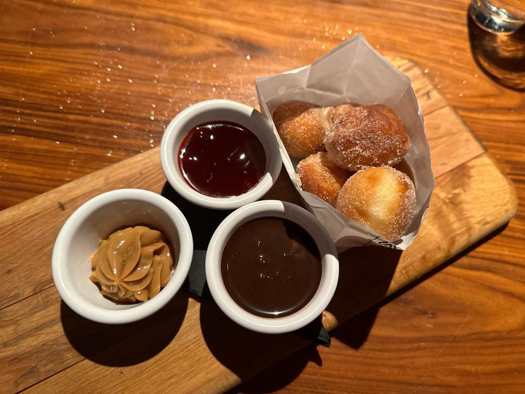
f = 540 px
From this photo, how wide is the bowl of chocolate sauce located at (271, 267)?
Probably around 66 millimetres.

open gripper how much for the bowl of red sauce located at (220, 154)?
Around 65 millimetres across.

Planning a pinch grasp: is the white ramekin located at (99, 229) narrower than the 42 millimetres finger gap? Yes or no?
no

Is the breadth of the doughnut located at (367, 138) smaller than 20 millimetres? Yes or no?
no

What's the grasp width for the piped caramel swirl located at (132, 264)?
Approximately 39 millimetres.

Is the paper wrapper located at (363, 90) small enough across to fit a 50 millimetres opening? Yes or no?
no

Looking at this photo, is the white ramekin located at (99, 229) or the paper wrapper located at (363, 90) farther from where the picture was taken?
The paper wrapper lies farther out.

